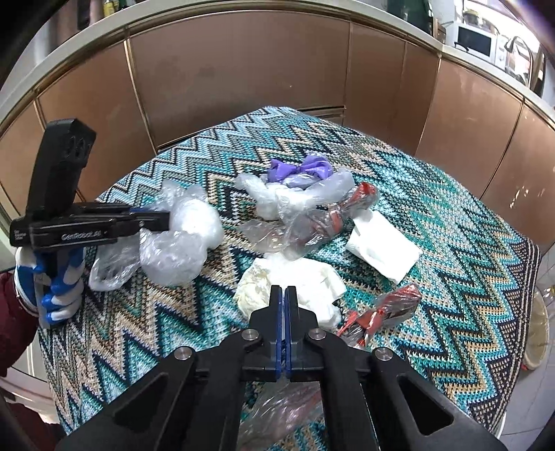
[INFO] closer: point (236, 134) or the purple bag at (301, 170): the purple bag at (301, 170)
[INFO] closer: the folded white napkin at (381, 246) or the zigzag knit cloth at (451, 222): the folded white napkin
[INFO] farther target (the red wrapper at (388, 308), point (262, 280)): point (262, 280)
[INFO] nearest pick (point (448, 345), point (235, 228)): point (448, 345)
